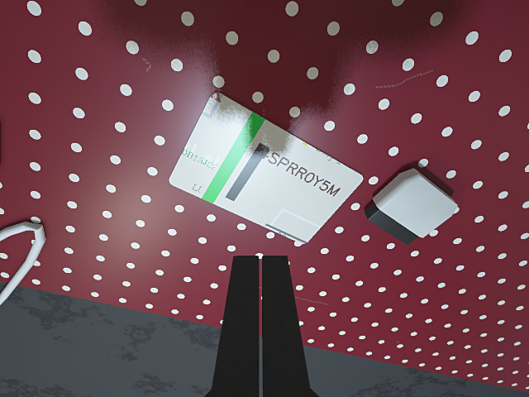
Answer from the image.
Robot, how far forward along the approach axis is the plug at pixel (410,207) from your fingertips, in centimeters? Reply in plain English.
Counting only the direction the gripper points, the plug at pixel (410,207) is ahead of the jaw tips by 5.6 centimeters.
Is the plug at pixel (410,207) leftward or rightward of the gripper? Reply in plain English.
In the photo, the plug at pixel (410,207) is found to the right of the gripper.
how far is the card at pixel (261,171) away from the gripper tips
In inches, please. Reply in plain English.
The gap from the gripper tips to the card at pixel (261,171) is around 2.5 inches.
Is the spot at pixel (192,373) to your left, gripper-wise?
yes
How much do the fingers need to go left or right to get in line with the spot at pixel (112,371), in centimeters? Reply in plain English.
Compared with the fingertips, the spot at pixel (112,371) sits off to the side by 12.6 centimeters to the left.
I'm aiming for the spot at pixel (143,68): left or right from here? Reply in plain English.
Aligning the TCP with the spot at pixel (143,68) requires a shift to the left.
